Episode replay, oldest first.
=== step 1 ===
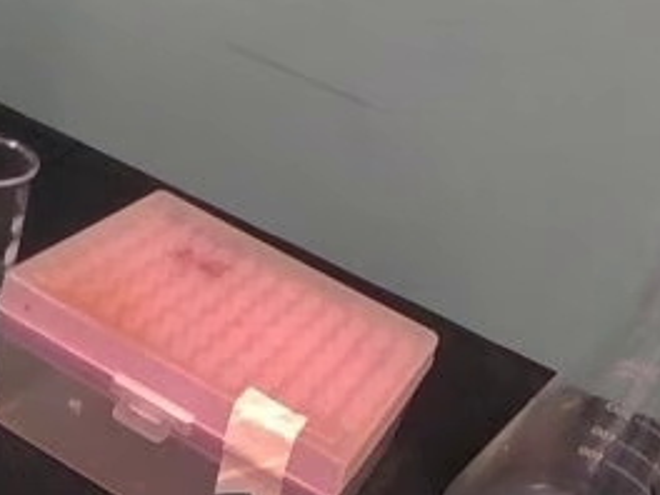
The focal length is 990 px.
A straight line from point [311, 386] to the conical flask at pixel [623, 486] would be 9.3 centimetres long.
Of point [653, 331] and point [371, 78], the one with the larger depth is point [371, 78].
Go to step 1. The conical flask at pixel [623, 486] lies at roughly 27.2 centimetres from the camera.
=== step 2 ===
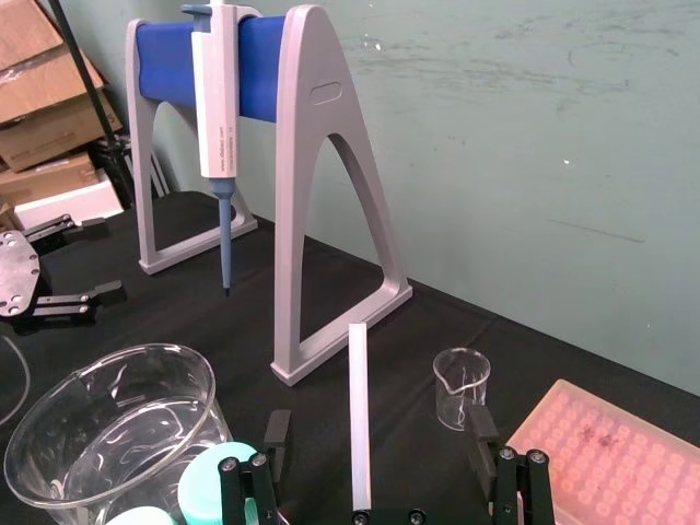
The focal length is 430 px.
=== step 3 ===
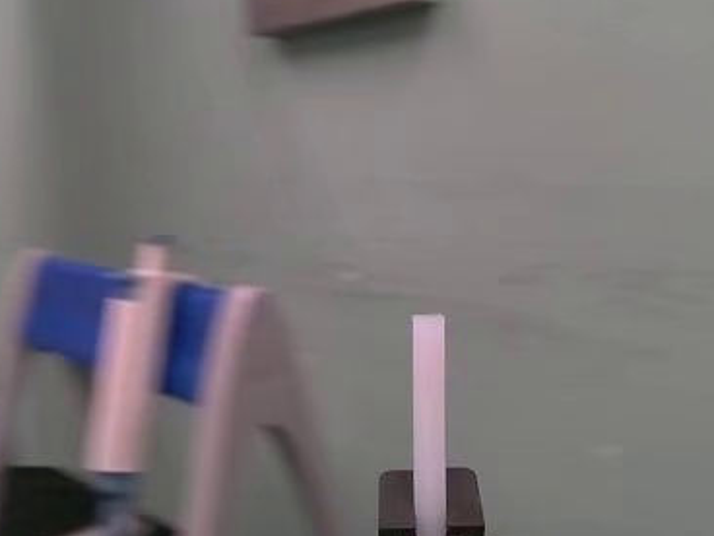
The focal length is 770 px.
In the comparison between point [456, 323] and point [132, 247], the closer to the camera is point [456, 323].
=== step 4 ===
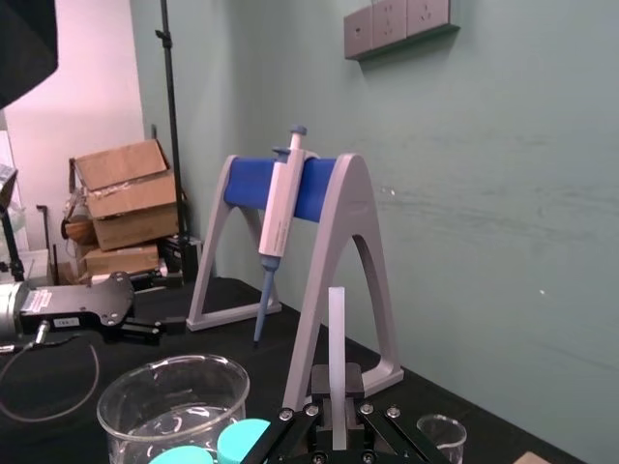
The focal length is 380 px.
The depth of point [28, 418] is 40.3 centimetres.
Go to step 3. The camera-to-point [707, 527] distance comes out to 66.3 centimetres.
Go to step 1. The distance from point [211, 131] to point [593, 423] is 53.9 centimetres.
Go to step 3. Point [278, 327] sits 45.1 centimetres from the camera.
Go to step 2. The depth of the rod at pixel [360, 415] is 16.2 centimetres.
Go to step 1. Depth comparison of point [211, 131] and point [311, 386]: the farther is point [211, 131].
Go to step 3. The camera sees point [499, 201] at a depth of 75.1 centimetres.
